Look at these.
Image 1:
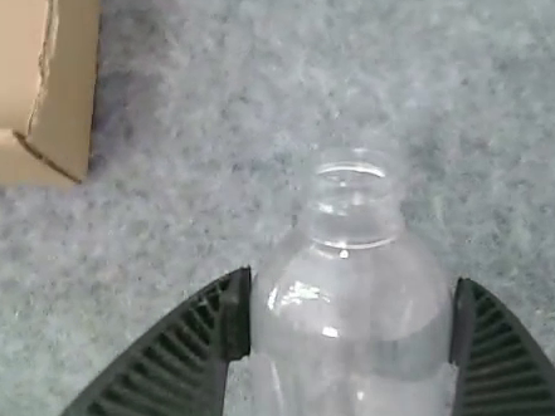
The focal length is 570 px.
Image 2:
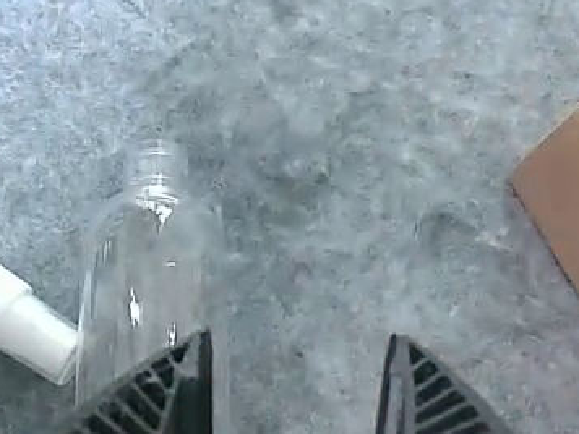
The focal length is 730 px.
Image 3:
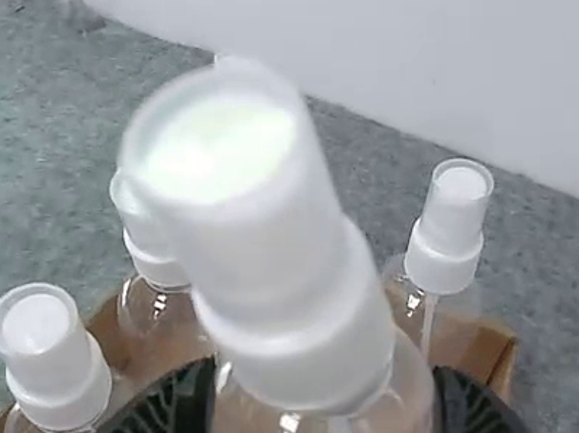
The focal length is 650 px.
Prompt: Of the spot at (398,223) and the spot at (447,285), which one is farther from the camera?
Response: spot at (398,223)

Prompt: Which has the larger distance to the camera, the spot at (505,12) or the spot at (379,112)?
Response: spot at (379,112)

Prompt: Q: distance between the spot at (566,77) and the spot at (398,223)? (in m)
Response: 0.126

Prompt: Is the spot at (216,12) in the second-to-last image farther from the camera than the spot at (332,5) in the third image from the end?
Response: Yes

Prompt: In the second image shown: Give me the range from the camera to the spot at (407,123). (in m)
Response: 0.260

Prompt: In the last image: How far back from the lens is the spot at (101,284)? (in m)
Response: 0.340

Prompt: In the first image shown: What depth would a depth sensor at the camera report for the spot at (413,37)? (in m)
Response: 0.226

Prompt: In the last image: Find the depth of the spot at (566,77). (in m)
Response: 0.372

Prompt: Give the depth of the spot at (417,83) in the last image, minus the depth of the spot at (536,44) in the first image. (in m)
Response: 0.199

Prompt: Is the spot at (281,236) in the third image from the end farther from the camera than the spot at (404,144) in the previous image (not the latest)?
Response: No

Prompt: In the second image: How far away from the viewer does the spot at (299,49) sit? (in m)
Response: 0.268

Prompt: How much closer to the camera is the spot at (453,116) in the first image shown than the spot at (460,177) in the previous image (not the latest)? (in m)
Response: 0.037

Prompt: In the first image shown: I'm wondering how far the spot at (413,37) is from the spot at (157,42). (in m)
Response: 0.102

